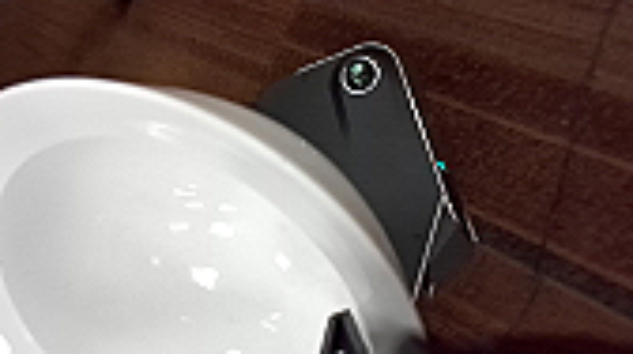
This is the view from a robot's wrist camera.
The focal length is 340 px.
Please tell me the depth of the white bowl at (171, 246) as seen from the camera.
15.8 centimetres

Guess how far pixel (619, 137) is from the lens.
59.4 centimetres

Which is nearest the camera out of pixel (160, 310) and pixel (137, 114)?
pixel (137, 114)

What's the distance from my viewpoint to pixel (20, 224)?
15.4 centimetres

How far is pixel (141, 261) from where the picture was taken?
16.0 centimetres

